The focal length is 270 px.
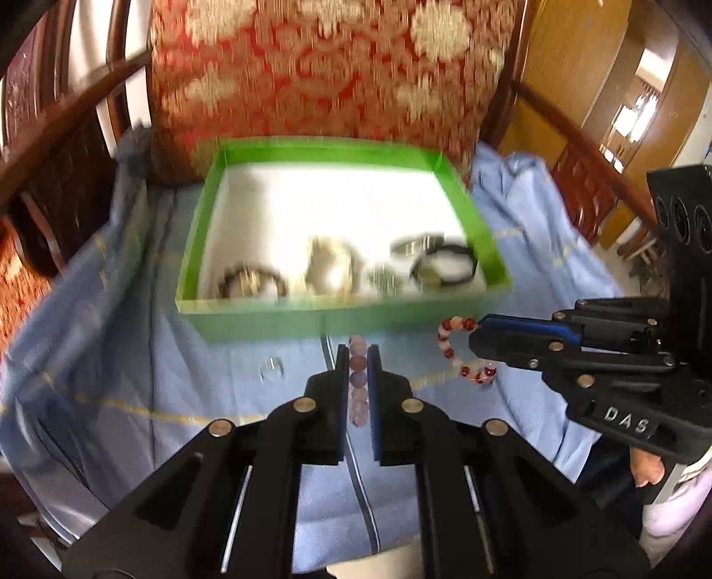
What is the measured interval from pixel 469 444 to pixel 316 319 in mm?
145

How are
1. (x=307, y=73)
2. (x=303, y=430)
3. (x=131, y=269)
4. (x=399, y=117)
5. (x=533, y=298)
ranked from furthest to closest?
(x=533, y=298) → (x=399, y=117) → (x=307, y=73) → (x=131, y=269) → (x=303, y=430)

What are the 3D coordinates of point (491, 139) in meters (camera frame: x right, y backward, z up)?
(0.276, -0.452, 0.294)

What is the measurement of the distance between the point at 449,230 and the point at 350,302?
0.183m

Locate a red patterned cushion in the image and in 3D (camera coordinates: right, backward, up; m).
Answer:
(329, 71), at (-0.026, -0.208, 0.208)

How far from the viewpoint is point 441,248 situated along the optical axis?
24.4 centimetres

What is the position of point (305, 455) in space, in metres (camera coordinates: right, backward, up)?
(-0.014, -0.064, -0.047)

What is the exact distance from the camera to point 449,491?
0.147 feet

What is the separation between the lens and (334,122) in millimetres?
259

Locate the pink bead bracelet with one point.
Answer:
[358, 383]

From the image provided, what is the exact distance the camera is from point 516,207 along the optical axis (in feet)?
1.162

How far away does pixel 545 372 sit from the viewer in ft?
0.315

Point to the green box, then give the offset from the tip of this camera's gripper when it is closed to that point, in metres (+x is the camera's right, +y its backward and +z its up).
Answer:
(266, 319), offset (-0.061, -0.051, 0.011)

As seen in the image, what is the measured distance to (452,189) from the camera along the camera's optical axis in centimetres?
30.1

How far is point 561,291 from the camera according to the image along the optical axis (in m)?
0.315

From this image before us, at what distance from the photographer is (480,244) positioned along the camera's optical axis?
0.859 feet

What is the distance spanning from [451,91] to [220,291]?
0.326 meters

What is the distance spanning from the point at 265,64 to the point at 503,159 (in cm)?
42.6

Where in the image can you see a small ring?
(272, 369)

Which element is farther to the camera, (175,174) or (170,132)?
(175,174)

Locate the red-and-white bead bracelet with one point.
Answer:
(462, 356)

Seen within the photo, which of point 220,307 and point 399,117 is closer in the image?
point 220,307
